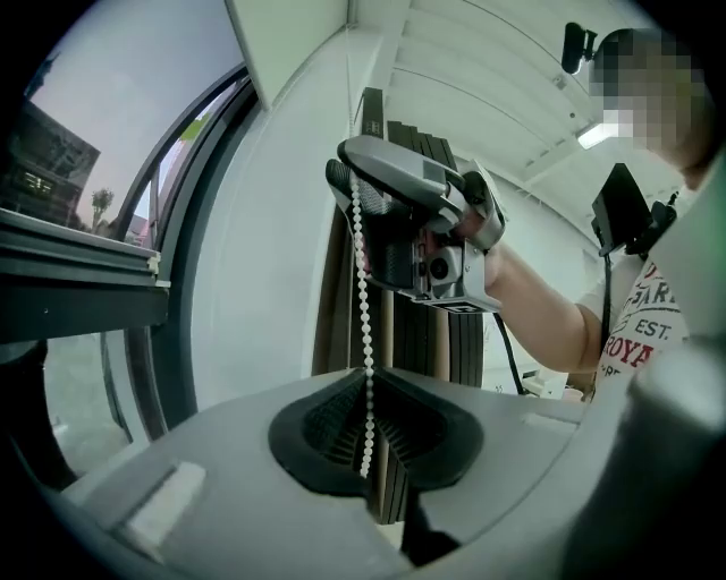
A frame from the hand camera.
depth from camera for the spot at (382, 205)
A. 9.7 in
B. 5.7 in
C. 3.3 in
B
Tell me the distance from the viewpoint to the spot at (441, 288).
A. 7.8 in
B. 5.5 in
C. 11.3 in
B
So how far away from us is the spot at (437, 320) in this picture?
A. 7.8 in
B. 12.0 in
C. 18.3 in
C
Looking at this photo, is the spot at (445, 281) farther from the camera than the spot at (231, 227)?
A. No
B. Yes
A
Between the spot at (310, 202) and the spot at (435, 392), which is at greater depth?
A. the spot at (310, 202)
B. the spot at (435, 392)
A
